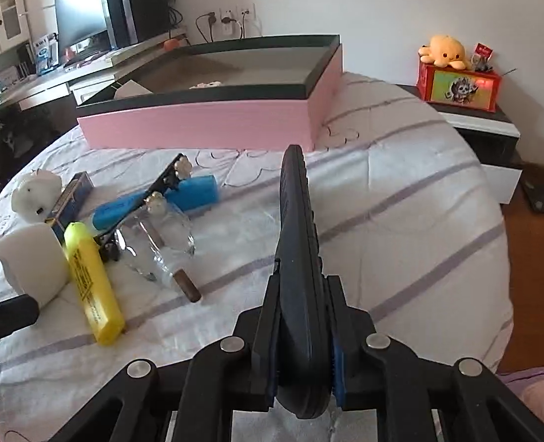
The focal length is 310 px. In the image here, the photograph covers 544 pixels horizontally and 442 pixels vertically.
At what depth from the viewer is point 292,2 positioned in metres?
1.08

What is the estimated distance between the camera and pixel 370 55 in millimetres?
1154

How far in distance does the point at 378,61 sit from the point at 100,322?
1386 millimetres

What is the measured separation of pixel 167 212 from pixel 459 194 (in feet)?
0.66

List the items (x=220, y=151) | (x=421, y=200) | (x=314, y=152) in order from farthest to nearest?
1. (x=220, y=151)
2. (x=314, y=152)
3. (x=421, y=200)

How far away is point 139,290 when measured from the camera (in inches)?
6.47

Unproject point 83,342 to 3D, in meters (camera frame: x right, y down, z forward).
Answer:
(-0.108, 0.069, 0.139)

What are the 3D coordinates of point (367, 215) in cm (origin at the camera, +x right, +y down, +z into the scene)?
(5.9, -0.3, 18.3)

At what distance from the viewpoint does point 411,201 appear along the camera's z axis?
18.6cm

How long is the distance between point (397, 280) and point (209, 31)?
1501mm

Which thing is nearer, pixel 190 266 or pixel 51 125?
pixel 190 266

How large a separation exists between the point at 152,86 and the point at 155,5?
1.06 meters

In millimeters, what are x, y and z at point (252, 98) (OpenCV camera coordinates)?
(-17, -98, 232)

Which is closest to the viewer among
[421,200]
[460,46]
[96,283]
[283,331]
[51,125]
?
[283,331]

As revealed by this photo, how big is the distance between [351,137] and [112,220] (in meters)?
0.21

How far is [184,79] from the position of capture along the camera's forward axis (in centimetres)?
46.0

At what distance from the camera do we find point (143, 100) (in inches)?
10.39

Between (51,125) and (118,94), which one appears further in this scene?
(51,125)

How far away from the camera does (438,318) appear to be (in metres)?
0.12

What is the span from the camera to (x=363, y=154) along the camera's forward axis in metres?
0.23

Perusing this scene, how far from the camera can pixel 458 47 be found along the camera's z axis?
84.5 centimetres

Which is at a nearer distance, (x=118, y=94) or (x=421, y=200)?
(x=421, y=200)

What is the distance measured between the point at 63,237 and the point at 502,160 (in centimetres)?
128.5
